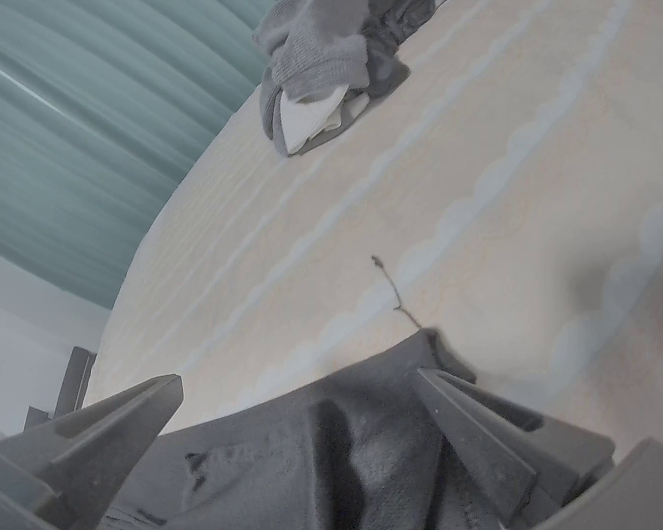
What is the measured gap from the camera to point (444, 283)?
11.6 cm

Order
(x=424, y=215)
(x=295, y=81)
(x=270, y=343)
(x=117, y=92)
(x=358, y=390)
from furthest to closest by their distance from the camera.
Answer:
1. (x=117, y=92)
2. (x=295, y=81)
3. (x=270, y=343)
4. (x=424, y=215)
5. (x=358, y=390)

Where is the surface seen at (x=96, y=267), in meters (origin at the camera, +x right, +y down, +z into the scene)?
(-1.933, 0.052, 1.557)

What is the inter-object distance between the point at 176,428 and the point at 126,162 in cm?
164.0

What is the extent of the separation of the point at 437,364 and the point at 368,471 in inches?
2.11

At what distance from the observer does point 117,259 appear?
62.27 inches

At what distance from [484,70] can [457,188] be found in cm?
11.3

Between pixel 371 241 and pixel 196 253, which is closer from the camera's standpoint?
pixel 371 241

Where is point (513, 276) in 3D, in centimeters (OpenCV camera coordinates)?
(7.6, 0.6, 9.6)

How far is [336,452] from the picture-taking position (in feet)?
0.340

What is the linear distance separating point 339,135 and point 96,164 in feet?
5.694

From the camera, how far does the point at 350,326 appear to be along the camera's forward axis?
137 mm

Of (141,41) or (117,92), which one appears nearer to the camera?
(141,41)

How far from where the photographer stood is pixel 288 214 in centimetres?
23.2

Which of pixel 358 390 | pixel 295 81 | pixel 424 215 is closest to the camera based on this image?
pixel 358 390

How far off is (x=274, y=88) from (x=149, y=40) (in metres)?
1.317

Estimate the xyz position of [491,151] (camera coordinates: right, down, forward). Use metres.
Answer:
(0.091, -0.061, 0.123)

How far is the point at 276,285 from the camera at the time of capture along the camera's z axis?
0.196 m

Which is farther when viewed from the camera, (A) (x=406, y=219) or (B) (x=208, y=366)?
(B) (x=208, y=366)

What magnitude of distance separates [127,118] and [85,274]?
4.809ft

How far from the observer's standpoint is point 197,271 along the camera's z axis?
1.089ft

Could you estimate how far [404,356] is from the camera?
0.348 feet

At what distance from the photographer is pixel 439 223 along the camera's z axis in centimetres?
13.0
